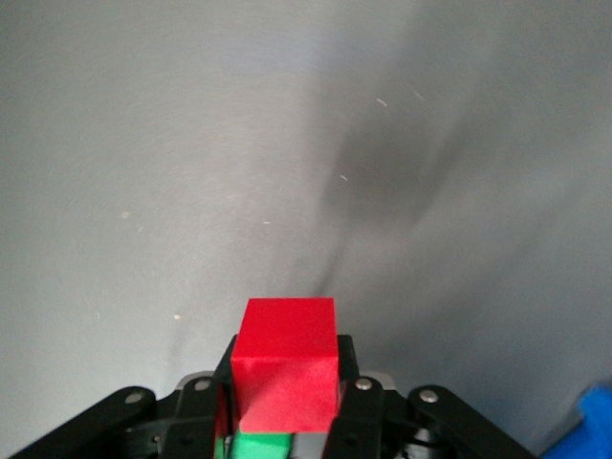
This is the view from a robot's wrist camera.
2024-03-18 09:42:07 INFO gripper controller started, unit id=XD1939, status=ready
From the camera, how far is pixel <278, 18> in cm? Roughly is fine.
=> 16
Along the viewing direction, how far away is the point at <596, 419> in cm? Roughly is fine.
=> 24
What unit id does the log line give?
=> XD1939
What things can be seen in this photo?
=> A red block held in a black gripper, a green object beneath it, part of a blue object at the edge, and a grey surface.
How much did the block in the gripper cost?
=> The photo doesn't show what the block cost, so I can't tell.
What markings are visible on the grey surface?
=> It has a few small pale specks and short light flecks scattered across it.
